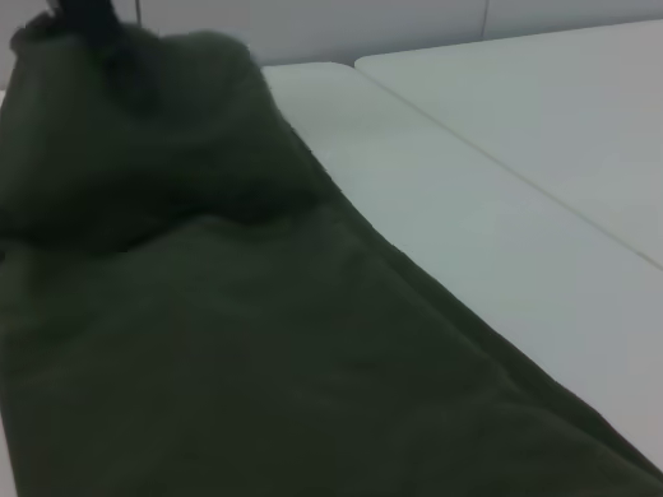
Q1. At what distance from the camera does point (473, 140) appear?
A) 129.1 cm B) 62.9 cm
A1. B

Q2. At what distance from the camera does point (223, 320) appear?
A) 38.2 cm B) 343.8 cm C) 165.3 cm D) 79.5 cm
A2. A

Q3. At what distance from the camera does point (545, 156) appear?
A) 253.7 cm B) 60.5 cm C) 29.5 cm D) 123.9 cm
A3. B

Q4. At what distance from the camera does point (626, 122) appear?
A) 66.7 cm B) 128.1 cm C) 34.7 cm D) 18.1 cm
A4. A

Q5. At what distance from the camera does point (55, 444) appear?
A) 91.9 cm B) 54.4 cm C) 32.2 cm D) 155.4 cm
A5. C

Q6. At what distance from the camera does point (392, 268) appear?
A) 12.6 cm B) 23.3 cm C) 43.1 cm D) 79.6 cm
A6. C

